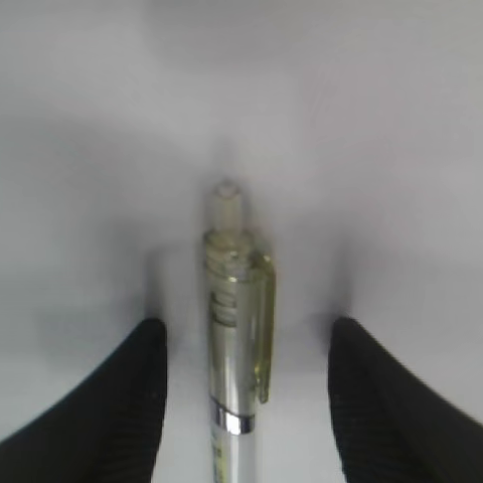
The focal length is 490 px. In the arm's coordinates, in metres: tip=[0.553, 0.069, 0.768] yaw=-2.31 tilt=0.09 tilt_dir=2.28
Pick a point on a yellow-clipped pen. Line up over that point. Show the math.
Yellow-clipped pen: pixel (238, 302)
Spot straight below the gripper: (248, 355)
Error right in the picture ~ -0.003 m
Error up in the picture ~ 0.019 m
Picture right, in the arm's axes = (cos(yaw), sin(yaw)) = (cos(-2.31), sin(-2.31)) = (-0.674, -0.739)
Picture up, in the arm's axes = (-sin(yaw), cos(yaw)) = (0.739, -0.674)
Move = error right * picture right + error up * picture up = -0.003 * (-0.674, -0.739) + 0.019 * (0.739, -0.674) = (0.016, -0.011) m
Target = tip + move = (0.553, 0.069) + (0.016, -0.011) = (0.569, 0.058) m
Distance to move = sqrt(0.016**2 + (-0.011)**2) = 0.019 m
Already lined up (within 0.02 m)? 0.019 < 0.02, so yes
